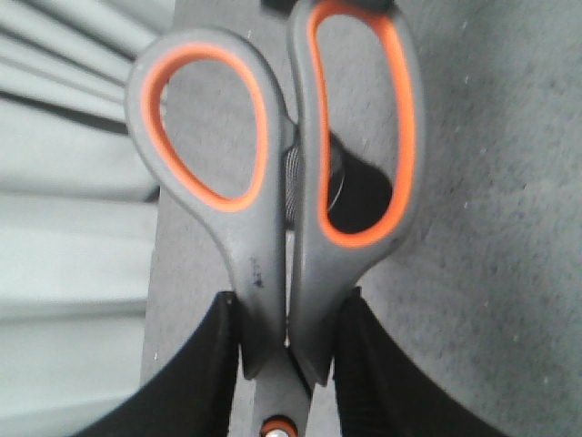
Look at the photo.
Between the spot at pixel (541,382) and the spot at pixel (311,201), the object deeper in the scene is the spot at pixel (541,382).
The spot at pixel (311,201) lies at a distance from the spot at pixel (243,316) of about 32 millimeters.
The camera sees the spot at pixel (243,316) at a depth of 109 millimeters.
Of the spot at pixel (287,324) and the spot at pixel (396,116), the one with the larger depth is the spot at pixel (396,116).
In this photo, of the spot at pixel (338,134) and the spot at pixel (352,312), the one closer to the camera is the spot at pixel (352,312).
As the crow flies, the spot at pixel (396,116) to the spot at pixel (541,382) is 249 millimeters.
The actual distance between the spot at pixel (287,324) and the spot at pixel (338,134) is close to 371 millimeters.
